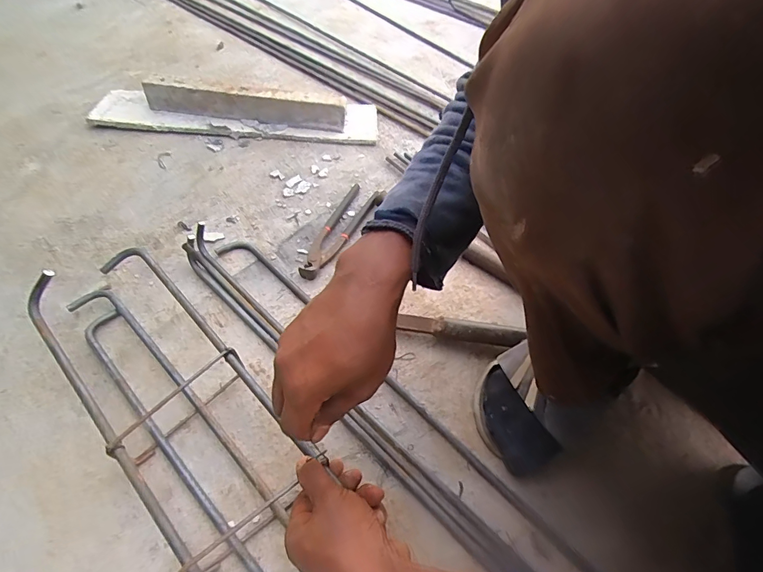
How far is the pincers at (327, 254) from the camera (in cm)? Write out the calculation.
Opposite edges: (376, 190), (302, 278)
Actual span ≈ 18.4 cm
Apparent span = √((376 - 302)² + (278 - 190)²) = 115 px
Focal length ≈ 420 px
Distance from the camera = focal length · actual span / apparent span = 420 · 18.4 / 115 = 67.2 cm
